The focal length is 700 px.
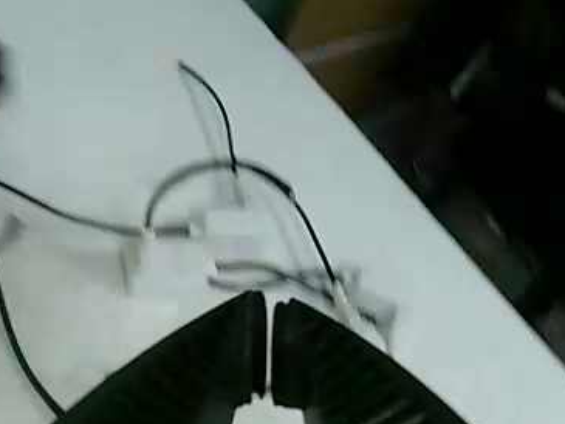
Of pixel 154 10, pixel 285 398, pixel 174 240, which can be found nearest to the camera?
pixel 285 398

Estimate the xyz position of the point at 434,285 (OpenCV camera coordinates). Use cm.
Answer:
(11.7, 5.7, 53.2)

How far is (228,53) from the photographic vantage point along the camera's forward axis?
58.9cm

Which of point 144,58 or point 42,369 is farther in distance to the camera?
point 144,58

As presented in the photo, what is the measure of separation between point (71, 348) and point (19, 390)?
0.115 feet

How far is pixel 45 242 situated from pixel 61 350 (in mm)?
70

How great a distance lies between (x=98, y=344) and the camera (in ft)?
1.327

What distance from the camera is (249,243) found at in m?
0.485

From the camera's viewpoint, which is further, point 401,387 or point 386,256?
point 386,256

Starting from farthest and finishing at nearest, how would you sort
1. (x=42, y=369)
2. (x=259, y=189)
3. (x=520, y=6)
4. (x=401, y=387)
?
(x=520, y=6) > (x=259, y=189) > (x=42, y=369) > (x=401, y=387)

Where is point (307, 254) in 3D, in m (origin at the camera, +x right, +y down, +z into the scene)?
(0.018, 0.031, 0.498)

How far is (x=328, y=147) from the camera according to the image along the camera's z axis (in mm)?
570

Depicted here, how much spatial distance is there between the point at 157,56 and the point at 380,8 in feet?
3.683

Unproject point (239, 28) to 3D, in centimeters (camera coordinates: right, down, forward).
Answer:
(-3.7, -16.0, 61.2)

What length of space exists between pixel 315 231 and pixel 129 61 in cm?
19.3

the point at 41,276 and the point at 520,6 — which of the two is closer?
the point at 41,276

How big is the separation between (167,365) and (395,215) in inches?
18.16

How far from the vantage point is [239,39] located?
0.605 metres

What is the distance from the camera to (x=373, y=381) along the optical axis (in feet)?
0.350

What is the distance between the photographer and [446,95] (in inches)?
74.72

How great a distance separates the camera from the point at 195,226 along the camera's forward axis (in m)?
0.466

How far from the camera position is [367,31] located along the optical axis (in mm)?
1613

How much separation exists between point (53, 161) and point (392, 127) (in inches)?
55.17
